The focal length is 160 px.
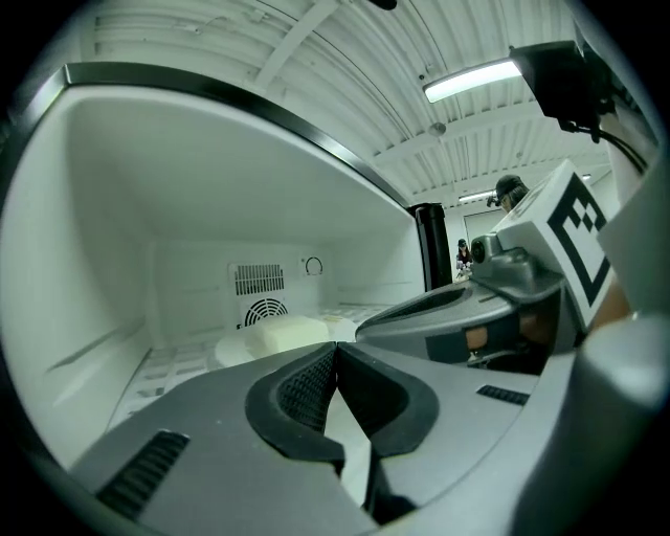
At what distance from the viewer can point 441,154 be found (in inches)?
105.91

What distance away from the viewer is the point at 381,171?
3.023 m

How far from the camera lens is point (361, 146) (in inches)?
96.62

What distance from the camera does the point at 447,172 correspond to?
131.37 inches

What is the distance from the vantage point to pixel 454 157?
2.724m

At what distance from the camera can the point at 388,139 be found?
240.2 centimetres

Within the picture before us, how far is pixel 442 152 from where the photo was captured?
8.594ft

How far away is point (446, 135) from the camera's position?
1.852 meters

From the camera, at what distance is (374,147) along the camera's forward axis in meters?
2.602
